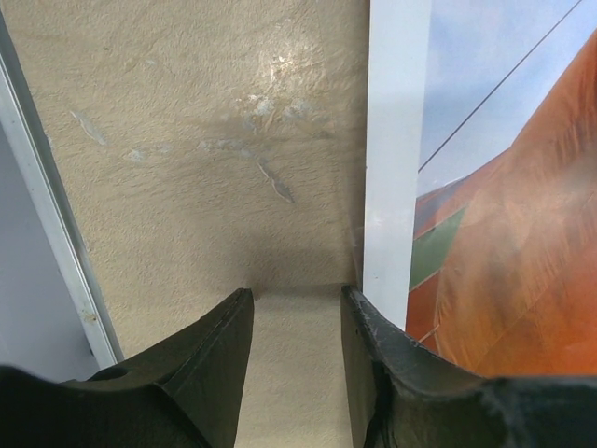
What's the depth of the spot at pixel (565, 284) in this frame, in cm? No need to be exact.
14 centimetres
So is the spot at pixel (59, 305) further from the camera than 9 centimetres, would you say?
yes
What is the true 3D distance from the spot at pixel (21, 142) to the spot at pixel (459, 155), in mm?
159 millimetres
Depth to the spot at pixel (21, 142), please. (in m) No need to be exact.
0.16 metres
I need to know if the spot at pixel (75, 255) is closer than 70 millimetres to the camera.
no
